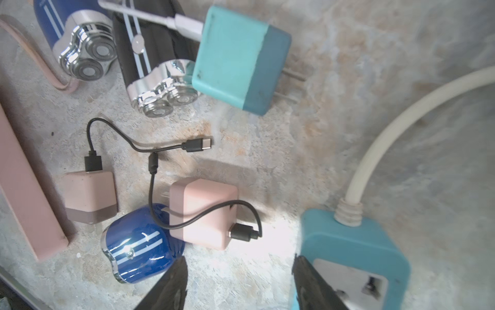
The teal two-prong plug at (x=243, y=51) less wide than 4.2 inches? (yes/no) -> Yes.
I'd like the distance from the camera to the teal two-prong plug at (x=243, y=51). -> 9.0 centimetres, roughly.
